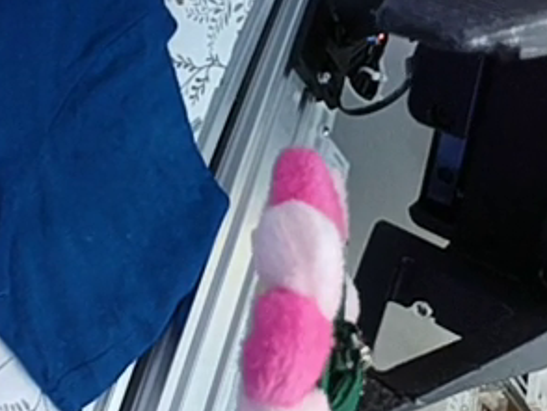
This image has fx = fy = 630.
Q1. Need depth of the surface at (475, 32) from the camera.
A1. 84 mm

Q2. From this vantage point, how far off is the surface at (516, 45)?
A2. 88 mm

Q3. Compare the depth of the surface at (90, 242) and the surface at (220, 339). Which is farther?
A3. the surface at (220, 339)

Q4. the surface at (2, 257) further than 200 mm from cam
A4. yes

